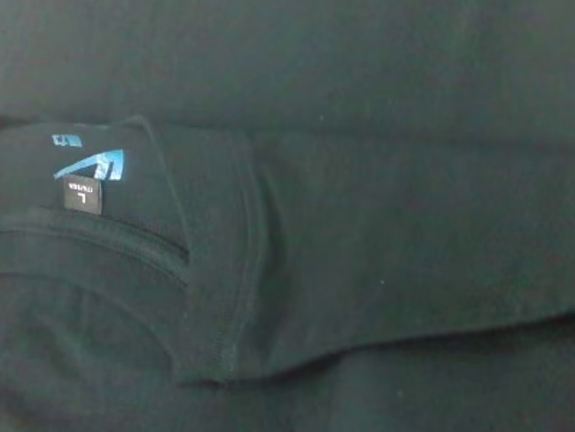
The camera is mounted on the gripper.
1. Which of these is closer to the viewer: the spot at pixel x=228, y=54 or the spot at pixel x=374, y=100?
the spot at pixel x=374, y=100
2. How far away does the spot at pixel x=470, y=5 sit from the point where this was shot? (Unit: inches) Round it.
11 inches
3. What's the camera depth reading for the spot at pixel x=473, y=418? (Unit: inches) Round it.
9 inches
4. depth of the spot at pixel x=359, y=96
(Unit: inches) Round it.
12 inches
